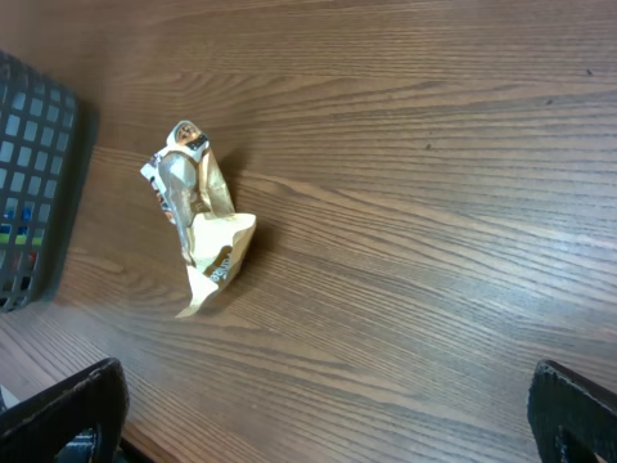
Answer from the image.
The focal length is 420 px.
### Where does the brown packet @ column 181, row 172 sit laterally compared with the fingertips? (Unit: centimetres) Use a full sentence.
Relative to the jaws, the side-to-side position of the brown packet @ column 181, row 172 is 14.3 centimetres to the left.

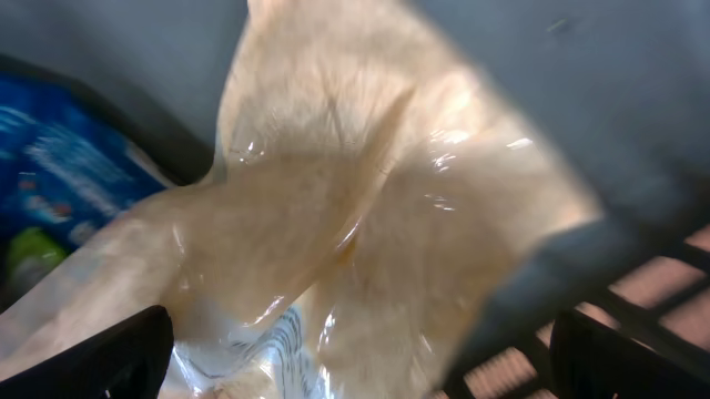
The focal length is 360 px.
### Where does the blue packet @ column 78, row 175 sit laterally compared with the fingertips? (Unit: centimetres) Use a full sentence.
Relative to the jaws, the side-to-side position of the blue packet @ column 78, row 175 is 8.8 centimetres to the left.

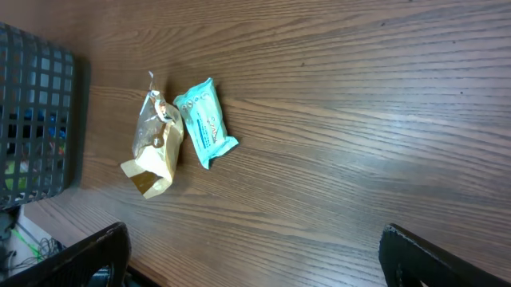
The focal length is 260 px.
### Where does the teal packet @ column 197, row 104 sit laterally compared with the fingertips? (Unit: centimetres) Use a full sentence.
Relative to the jaws, the side-to-side position of the teal packet @ column 197, row 104 is 9.0 centimetres to the left.

